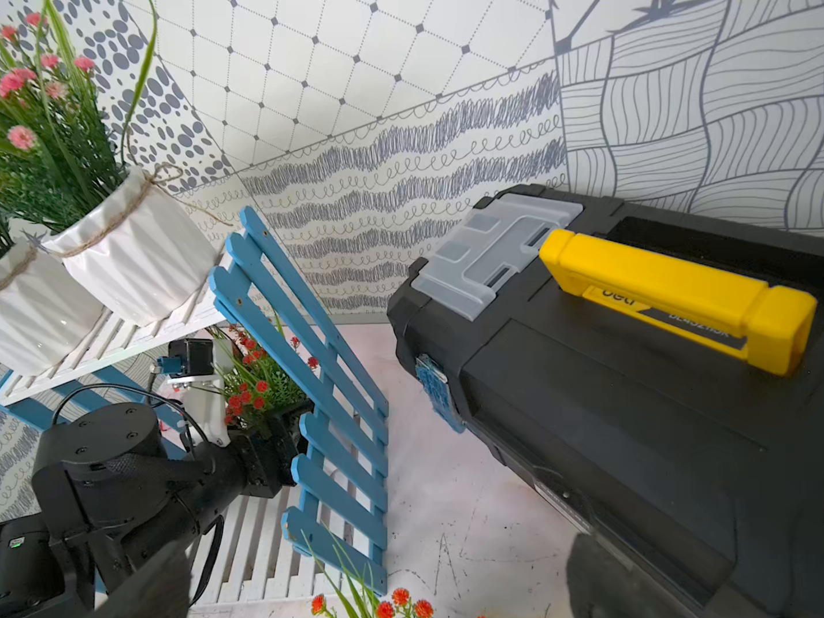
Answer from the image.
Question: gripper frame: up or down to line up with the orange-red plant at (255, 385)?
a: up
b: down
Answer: b

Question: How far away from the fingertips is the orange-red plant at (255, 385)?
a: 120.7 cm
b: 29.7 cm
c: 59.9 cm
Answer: b

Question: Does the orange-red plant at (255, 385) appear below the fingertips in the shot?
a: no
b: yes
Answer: a

